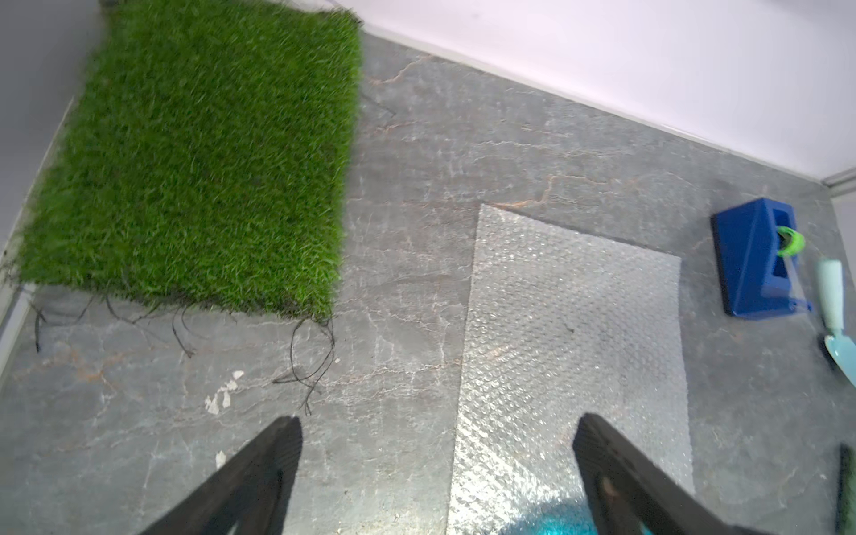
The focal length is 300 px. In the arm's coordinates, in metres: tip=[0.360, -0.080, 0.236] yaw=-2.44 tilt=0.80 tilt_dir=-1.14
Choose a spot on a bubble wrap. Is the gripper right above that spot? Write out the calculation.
Bubble wrap: at (572, 339)
Spot straight below the gripper: (372, 384)
Error right in the picture ~ 0.238 m
Error up in the picture ~ 0.044 m
Picture right, in the arm's axes = (cos(yaw), sin(yaw)) = (cos(-2.44), sin(-2.44)) = (-0.764, -0.645)
Picture up, in the arm's axes = (-sin(yaw), cos(yaw)) = (0.645, -0.764)
Move = error right * picture right + error up * picture up = 0.238 * (-0.764, -0.645) + 0.044 * (0.645, -0.764) = (-0.153, -0.187) m
Goal = tip + move = (0.360, -0.080) + (-0.153, -0.187) = (0.207, -0.267) m
Distance to move = sqrt((-0.153)**2 + (-0.187)**2) = 0.242 m
Lined up (within 0.02 m)? 0.242 >= 0.02, so no
